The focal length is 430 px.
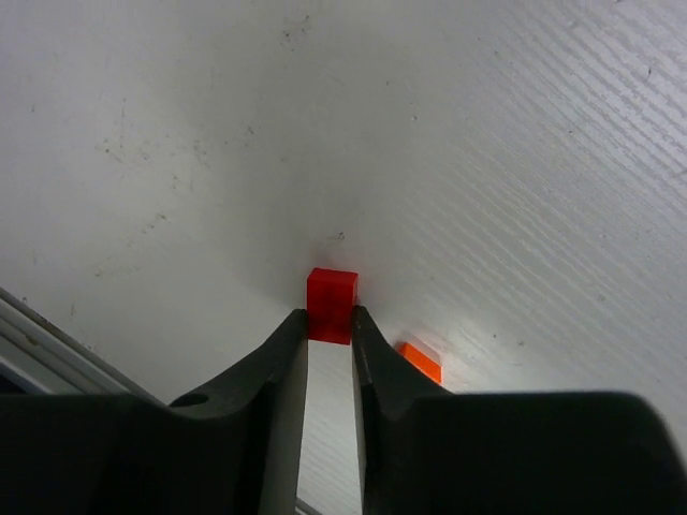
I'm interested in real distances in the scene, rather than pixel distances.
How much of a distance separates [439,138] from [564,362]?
3.38 inches

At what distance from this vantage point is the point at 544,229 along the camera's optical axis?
0.418 ft

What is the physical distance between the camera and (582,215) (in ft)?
0.406

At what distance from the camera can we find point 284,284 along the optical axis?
15.3 cm

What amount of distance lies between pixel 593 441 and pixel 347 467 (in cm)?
16.8

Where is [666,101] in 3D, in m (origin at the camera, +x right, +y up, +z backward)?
(0.084, 0.042, -0.109)

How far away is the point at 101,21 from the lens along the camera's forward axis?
0.429 feet

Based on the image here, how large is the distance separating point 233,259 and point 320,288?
0.117 feet

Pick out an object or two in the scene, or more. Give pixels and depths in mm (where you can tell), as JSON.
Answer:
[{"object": "red brick", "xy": [331, 295], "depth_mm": 141}, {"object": "orange brick", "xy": [419, 362]}]

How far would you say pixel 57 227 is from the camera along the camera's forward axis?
6.44 inches

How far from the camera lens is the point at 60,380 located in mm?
198

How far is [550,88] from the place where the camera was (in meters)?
0.114

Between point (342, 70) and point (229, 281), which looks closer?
point (342, 70)

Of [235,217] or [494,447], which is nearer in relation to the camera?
[494,447]

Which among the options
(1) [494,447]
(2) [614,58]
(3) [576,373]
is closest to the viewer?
(1) [494,447]

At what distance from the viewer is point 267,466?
0.065 meters

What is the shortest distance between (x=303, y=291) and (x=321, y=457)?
80mm

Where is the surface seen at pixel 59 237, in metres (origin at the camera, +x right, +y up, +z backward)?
(-0.113, 0.009, -0.165)
